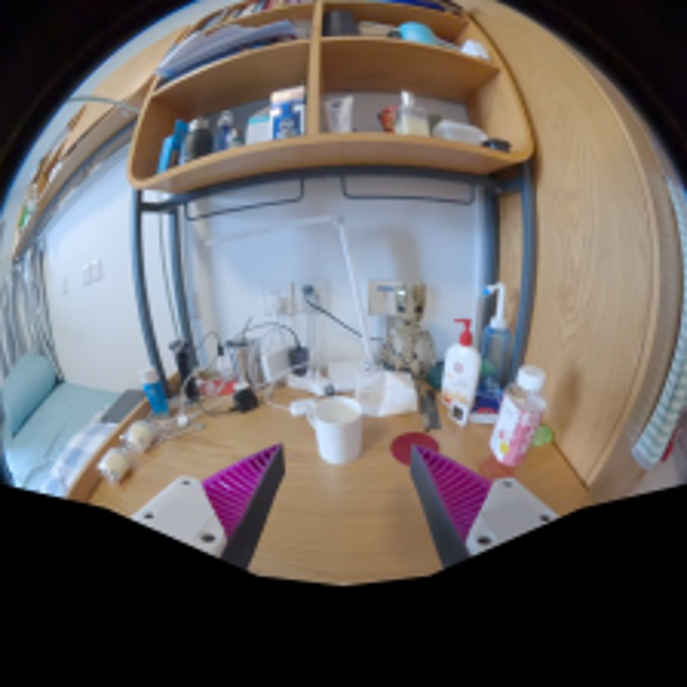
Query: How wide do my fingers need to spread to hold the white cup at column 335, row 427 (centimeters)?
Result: 6.4
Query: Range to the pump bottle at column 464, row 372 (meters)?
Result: 0.481
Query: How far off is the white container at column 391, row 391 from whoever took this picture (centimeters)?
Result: 52.3
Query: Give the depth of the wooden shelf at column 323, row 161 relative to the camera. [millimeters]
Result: 424
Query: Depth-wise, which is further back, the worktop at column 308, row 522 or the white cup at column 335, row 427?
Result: white cup
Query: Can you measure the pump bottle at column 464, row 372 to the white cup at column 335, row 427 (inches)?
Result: 10.8
